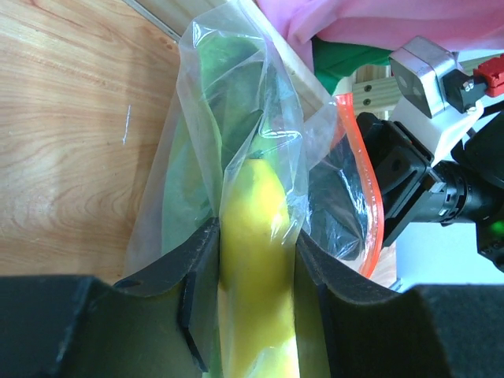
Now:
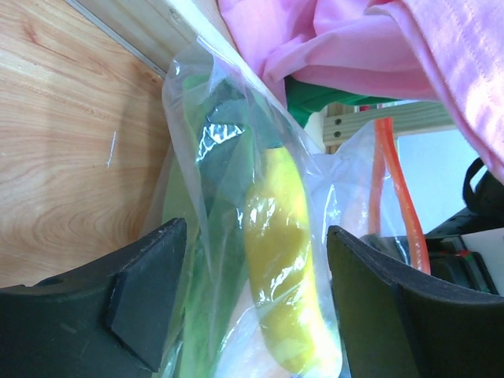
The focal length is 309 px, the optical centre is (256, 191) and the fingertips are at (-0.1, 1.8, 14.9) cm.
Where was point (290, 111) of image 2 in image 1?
[317, 77]
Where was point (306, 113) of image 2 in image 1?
[335, 79]
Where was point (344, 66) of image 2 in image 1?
[380, 19]
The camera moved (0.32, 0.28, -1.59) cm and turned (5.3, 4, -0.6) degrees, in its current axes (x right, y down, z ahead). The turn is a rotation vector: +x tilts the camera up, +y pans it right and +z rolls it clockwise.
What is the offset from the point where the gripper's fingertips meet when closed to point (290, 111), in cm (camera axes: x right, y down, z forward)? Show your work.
Match in image 1: (317, 77)
Lens distortion: small
With the camera's turn undone = (317, 77) rotated by (-5.3, -4, 0.6) degrees = (294, 110)
Disparity in x = 294 - 290 = 4 px, too small to triangulate
Estimated depth ≈ 34.1 cm
Right of the camera = (x - centre x) * depth / focal length = (290 - 256) * 34.1 / 309 = 3.8 cm
Down from the camera = (y - centre y) * depth / focal length = (111 - 191) * 34.1 / 309 = -8.8 cm
From the fingertips = (right, down, depth) - fingertips = (3.8, -8.8, 34.1) - (-0.1, 1.8, 14.9) = (3.9, -10.6, 19.2) cm
Would the fingertips close on that exact spot? no
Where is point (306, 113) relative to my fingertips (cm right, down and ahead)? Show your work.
Match in image 1: (335, 79)
Lens distortion: small
With the camera's turn undone = (335, 79) rotated by (-5.3, -4, 0.6) degrees = (311, 112)
Disparity in x = 311 - 306 = 5 px, too small to triangulate
Estimated depth ≈ 35.3 cm
Right of the camera = (x - centre x) * depth / focal length = (306 - 256) * 35.3 / 309 = 5.7 cm
Down from the camera = (y - centre y) * depth / focal length = (113 - 191) * 35.3 / 309 = -8.9 cm
From the fingertips = (right, down, depth) - fingertips = (5.7, -8.9, 35.3) - (-0.1, 1.8, 14.9) = (5.8, -10.7, 20.4) cm
Would the fingertips close on that exact spot? no
